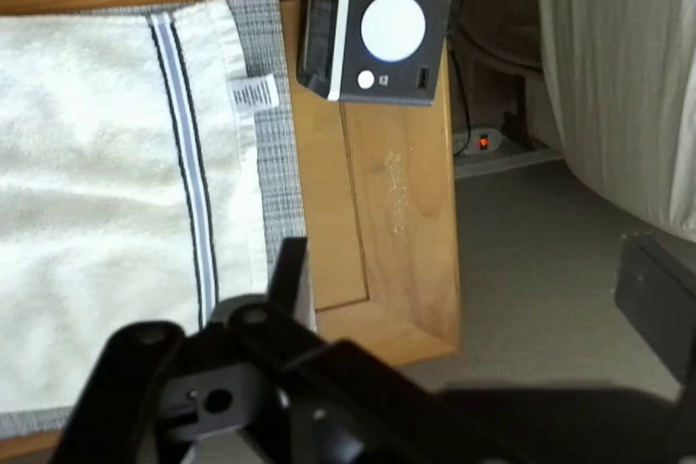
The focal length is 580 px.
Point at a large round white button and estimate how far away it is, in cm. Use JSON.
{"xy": [392, 28], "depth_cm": 34.2}
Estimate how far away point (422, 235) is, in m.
0.49
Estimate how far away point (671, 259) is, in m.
0.14
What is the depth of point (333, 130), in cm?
43.8
